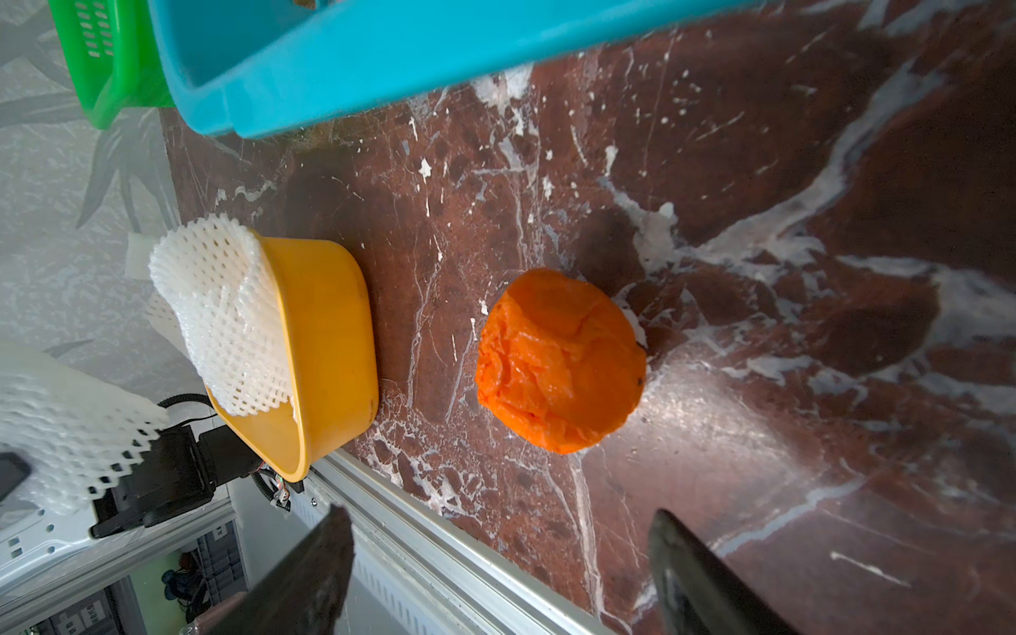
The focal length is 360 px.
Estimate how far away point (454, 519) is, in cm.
24.7
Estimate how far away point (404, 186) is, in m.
0.217
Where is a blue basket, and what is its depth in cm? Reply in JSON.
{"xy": [270, 67], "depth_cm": 8.1}
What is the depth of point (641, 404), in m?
0.149
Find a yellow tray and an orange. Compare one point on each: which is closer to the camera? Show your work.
Yellow tray: pixel (319, 276), depth ≈ 22.7 cm
Orange: pixel (562, 355), depth ≈ 11.0 cm
Depths: 11.0 < 22.7
Answer: orange
